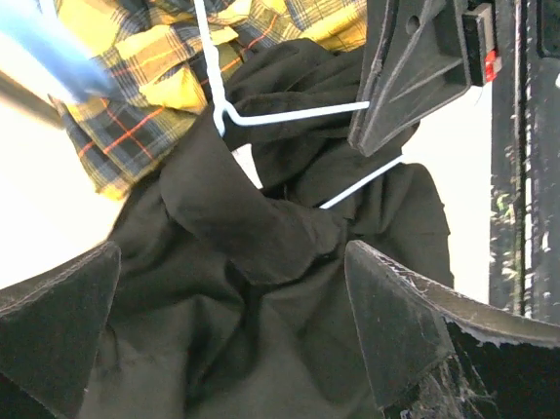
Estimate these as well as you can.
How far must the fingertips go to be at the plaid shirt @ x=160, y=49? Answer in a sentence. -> The gap is 0.261 m.
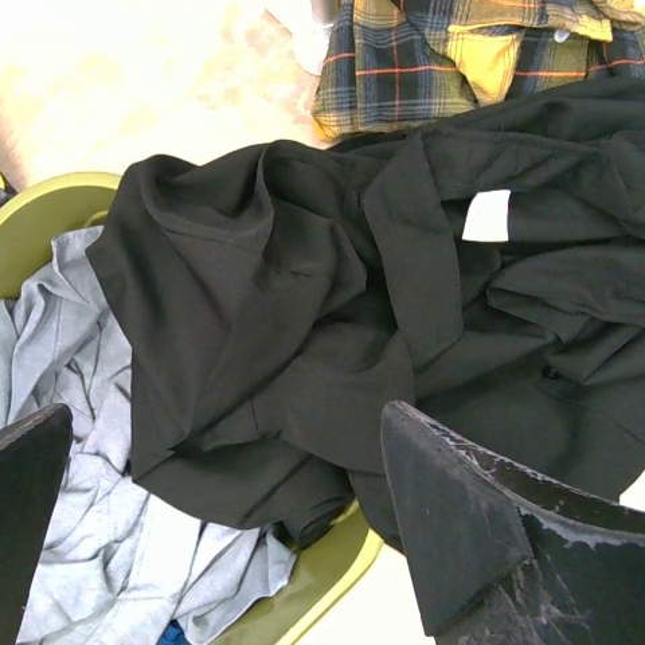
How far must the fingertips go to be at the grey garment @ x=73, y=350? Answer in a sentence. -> The gap is 0.248 m.
